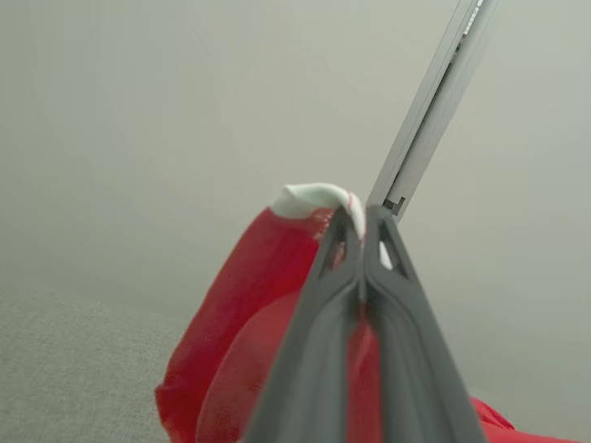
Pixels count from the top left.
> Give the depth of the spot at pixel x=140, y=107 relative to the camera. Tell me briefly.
The z-distance from the camera to the spot at pixel x=140, y=107 is 0.590 m.
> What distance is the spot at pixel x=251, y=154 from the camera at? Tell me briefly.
In this image, the depth of the spot at pixel x=251, y=154 is roughly 0.625 m.
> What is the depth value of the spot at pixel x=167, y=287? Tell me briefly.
Measured from the camera, the spot at pixel x=167, y=287 is 0.685 m away.
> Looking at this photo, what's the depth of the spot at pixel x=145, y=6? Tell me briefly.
The spot at pixel x=145, y=6 sits 0.546 m from the camera.
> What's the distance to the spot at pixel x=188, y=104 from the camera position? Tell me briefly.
Relative to the camera, the spot at pixel x=188, y=104 sits at a depth of 0.593 m.
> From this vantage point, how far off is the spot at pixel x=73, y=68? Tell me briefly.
The distance from the camera to the spot at pixel x=73, y=68 is 0.568 m.
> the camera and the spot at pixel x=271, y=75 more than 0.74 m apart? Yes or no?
no
